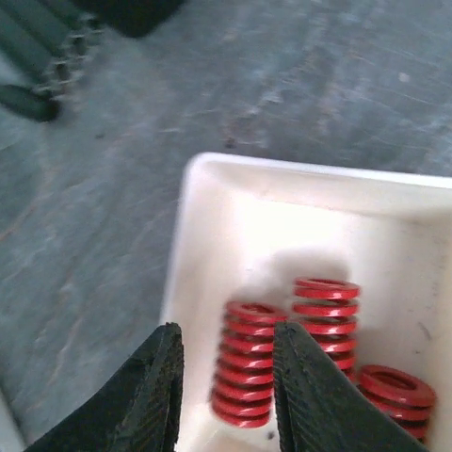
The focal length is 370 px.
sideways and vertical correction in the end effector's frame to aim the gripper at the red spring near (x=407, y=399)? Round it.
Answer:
right 7 centimeters / down 5 centimeters
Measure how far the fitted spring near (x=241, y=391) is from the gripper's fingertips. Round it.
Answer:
8 centimeters
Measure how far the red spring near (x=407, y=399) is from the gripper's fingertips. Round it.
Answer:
9 centimeters
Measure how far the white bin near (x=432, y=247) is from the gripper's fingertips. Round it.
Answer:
12 centimeters
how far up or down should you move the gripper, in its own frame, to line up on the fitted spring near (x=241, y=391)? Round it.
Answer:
down 6 centimeters
